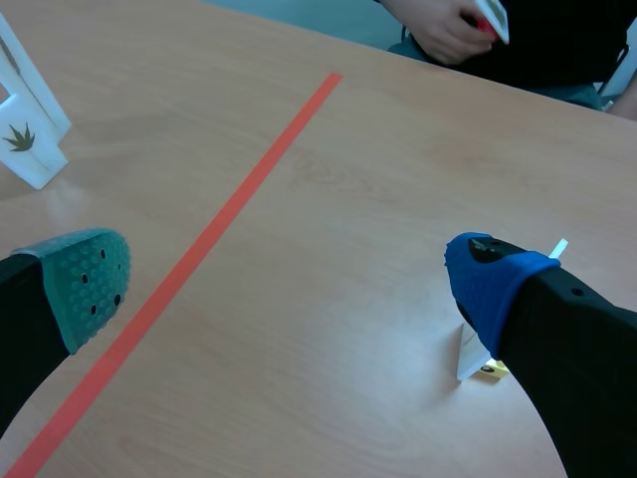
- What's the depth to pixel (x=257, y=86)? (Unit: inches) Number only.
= 22.2
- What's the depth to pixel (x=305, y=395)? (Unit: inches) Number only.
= 13.0
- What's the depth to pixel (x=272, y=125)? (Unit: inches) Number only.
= 20.4
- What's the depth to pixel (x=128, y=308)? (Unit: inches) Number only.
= 14.4
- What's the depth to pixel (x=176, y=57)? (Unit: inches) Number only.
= 23.5
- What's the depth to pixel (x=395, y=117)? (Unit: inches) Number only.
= 21.2
